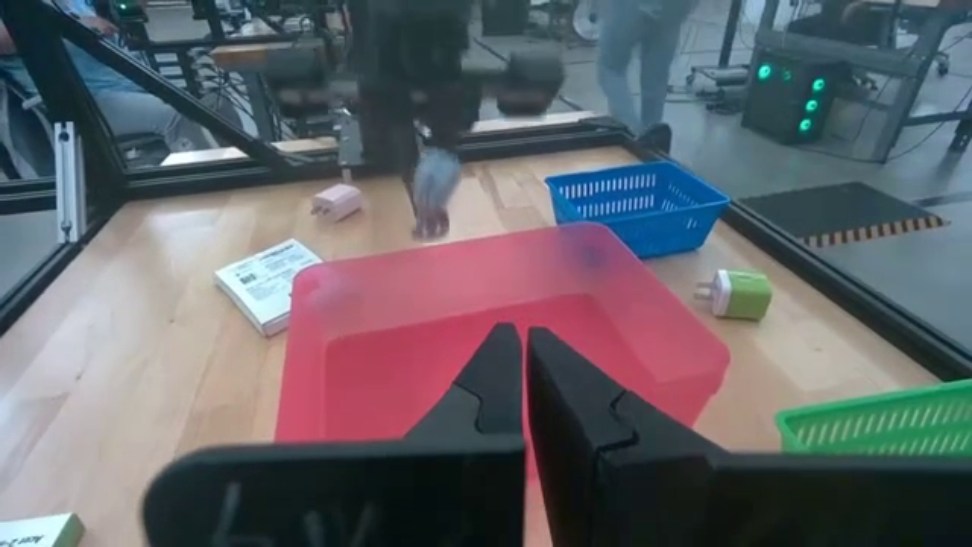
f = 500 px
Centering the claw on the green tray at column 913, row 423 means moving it 23 centimeters right and 12 centimeters down.
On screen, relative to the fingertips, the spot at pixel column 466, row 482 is lower.
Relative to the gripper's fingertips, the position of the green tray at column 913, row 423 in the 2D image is lower.
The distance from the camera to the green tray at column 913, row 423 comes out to 28 centimeters.
